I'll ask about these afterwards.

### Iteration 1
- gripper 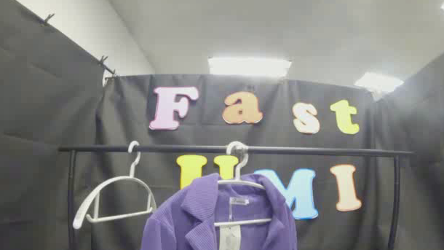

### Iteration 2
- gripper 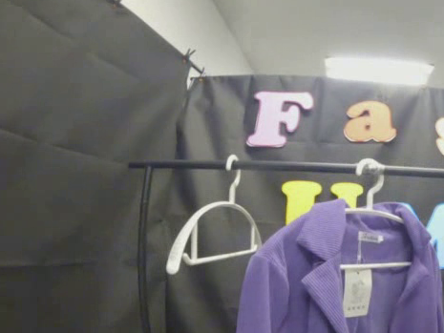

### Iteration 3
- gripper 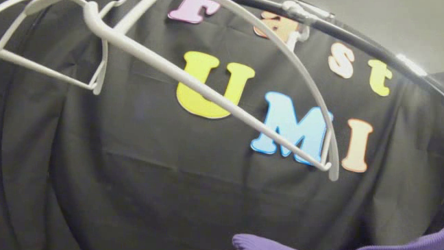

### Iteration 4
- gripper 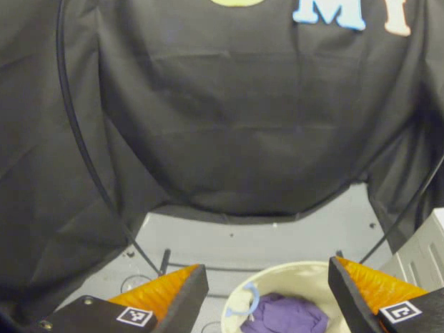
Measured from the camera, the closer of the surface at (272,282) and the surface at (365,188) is the surface at (272,282).
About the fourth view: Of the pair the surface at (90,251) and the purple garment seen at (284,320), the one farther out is the surface at (90,251).
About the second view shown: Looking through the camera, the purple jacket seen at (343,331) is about 32.4 cm away.
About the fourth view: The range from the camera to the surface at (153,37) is 79.9 cm.
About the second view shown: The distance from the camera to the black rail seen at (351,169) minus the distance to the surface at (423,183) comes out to -59.1 cm.
